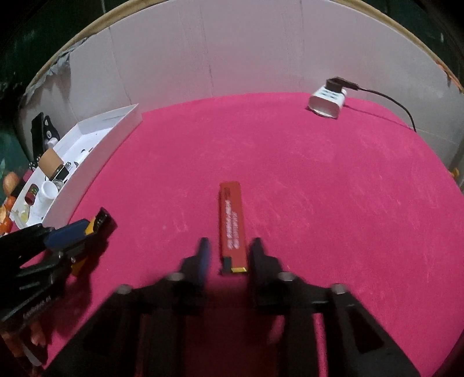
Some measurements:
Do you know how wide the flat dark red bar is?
roughly 18 millimeters
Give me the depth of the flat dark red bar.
roughly 130 millimeters
